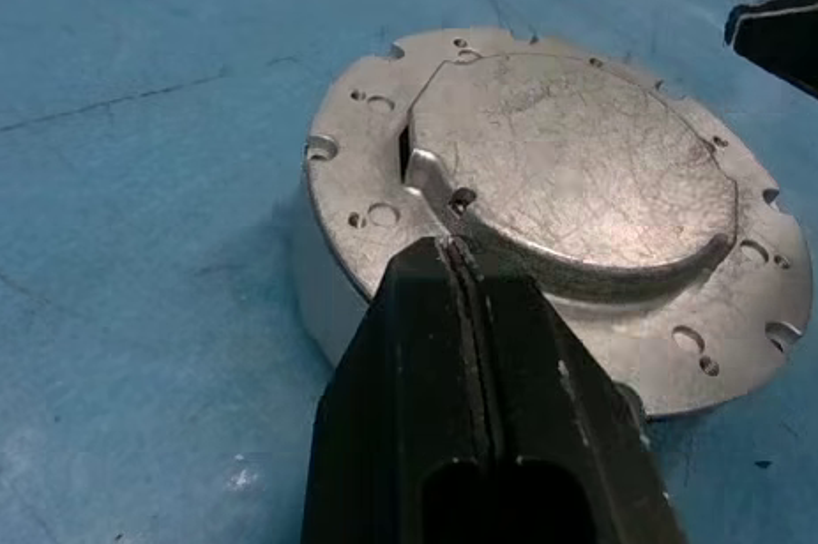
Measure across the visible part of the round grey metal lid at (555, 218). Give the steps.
True span ≈ 9.5 cm
Endpoints: (305, 175), (810, 263)
Span in pixels = √((810 - 305)² + (263 - 175)²) = 513 px
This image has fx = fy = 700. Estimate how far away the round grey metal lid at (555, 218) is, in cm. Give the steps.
Depth = focal length × true span / span in pixels = 700 × 9.5 / 513 = 13.0 cm
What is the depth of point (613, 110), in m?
0.136
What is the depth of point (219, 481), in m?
0.115
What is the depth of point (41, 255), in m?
0.136
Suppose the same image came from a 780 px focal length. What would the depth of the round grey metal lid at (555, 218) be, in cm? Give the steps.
Depth = focal length × true span / span in pixels = 780 × 9.5 / 513 = 14.4 cm
